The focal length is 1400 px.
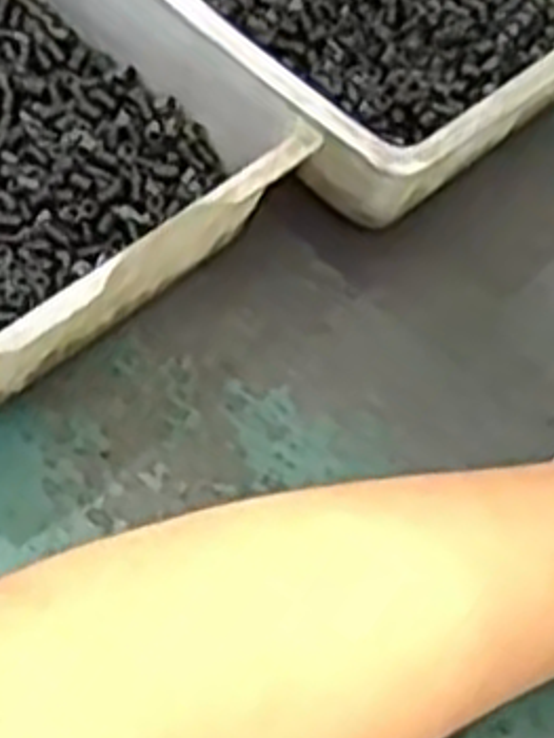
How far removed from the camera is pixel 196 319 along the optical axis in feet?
1.425

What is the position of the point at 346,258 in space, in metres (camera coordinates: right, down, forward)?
(0.021, -0.034, 0.448)

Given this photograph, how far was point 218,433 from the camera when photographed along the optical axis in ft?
1.365

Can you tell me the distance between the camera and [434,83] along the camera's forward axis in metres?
0.464

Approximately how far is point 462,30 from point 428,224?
0.225 ft

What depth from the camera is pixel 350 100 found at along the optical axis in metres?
0.456

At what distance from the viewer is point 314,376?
43.0 cm

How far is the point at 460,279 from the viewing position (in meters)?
0.450

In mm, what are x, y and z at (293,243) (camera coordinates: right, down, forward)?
(5, -39, 447)

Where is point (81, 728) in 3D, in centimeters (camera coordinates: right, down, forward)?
(-3.4, 6.3, 23.9)

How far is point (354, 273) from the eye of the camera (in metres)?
0.446

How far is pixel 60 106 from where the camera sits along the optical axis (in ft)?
1.467

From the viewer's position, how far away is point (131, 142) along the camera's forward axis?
1.444 feet

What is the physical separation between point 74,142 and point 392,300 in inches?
4.34
